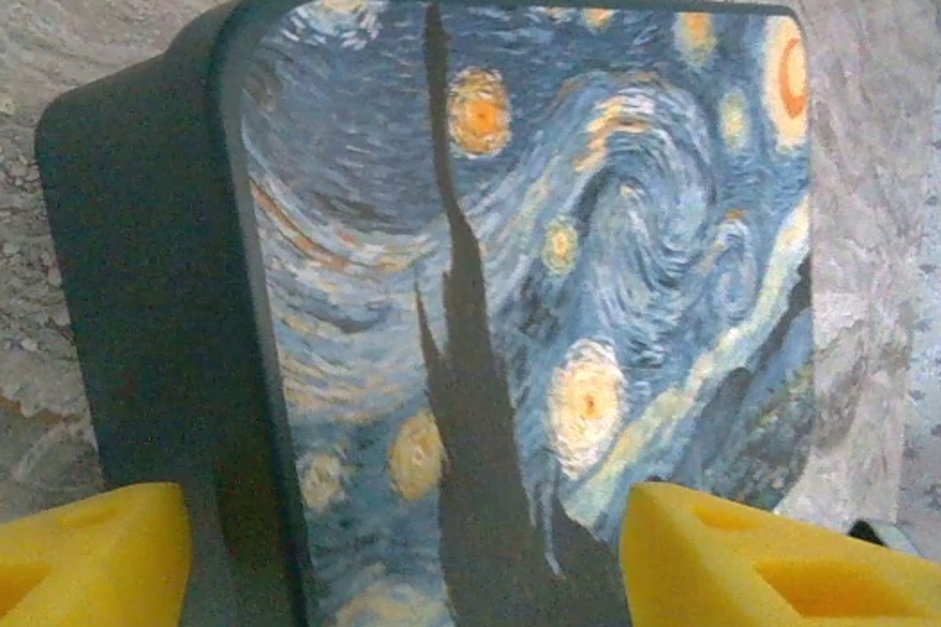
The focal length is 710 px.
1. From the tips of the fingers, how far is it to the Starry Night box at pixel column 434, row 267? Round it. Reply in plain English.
Straight-line range from the fingertips to the Starry Night box at pixel column 434, row 267: 3 cm.
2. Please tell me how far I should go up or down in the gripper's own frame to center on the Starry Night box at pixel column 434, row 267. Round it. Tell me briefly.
The gripper should go 3 cm up.
